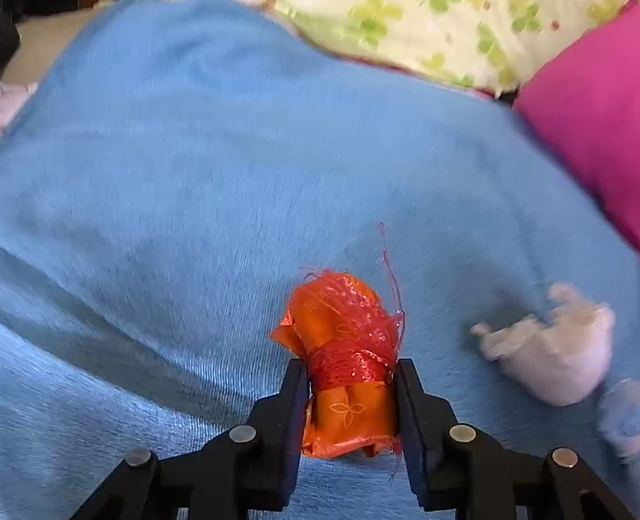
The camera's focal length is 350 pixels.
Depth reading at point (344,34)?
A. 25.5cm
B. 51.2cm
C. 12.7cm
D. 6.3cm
B.

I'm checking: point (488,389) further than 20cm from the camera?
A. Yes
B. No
B.

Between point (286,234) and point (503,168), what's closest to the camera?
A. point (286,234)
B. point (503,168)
A.

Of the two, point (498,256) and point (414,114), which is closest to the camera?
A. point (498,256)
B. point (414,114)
A.

